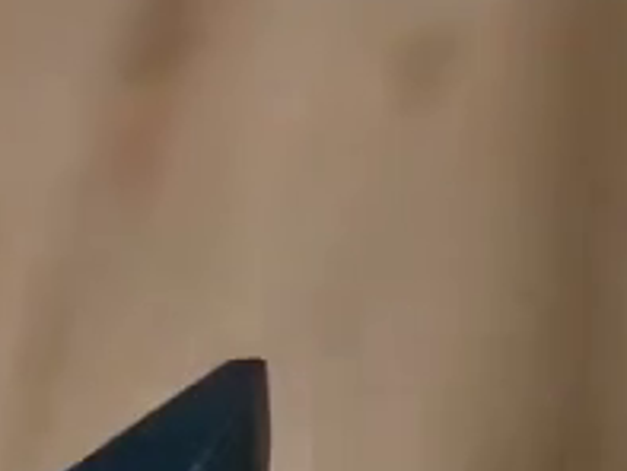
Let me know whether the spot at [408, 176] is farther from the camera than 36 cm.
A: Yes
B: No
B
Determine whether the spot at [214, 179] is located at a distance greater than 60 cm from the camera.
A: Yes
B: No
B
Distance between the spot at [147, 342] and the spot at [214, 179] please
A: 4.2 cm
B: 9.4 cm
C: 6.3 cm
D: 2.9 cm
A
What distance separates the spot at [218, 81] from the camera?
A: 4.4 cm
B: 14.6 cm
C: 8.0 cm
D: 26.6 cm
D
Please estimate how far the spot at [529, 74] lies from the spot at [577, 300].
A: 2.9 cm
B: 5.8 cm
B
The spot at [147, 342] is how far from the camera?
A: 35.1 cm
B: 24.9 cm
B
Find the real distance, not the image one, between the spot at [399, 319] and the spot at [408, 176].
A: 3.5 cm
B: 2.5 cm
A
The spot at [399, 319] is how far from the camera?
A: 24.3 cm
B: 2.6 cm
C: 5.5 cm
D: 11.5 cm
A
